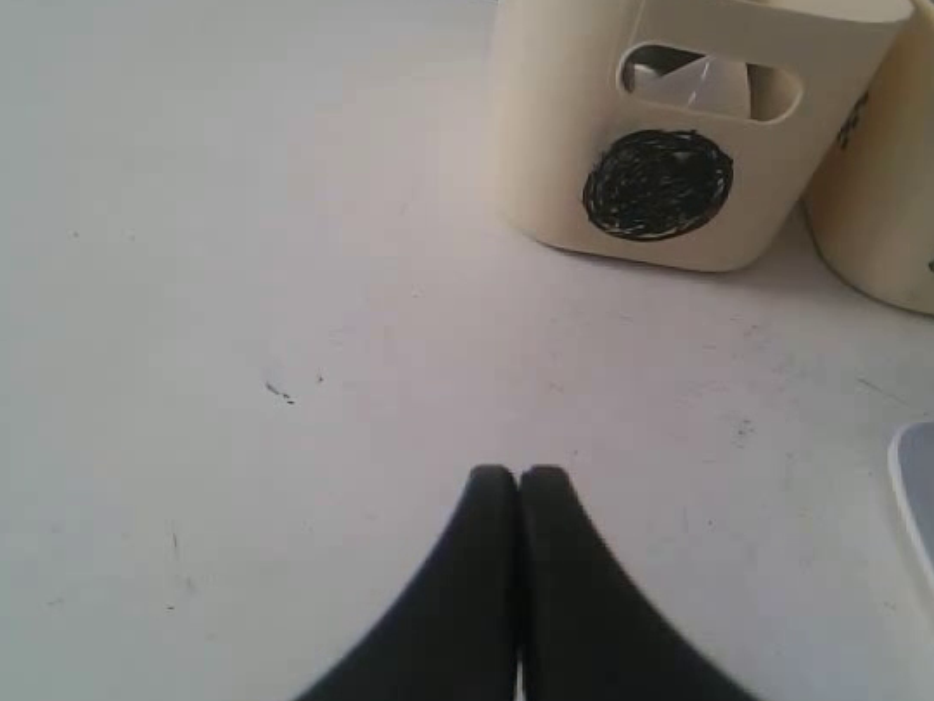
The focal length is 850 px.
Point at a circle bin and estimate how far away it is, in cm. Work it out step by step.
Position in the image: (680, 115)
Opposite edges: (495, 98), (858, 98)
Size in pixels = 858 − 495 = 363 px
Actual size ≈ 15.9 cm
Depth = focal length × actual size ÷ size in pixels = 850 × 15.9 ÷ 363 = 37.2 cm
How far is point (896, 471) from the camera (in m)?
0.35
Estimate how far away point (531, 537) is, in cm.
9.4
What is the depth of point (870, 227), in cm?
43.0
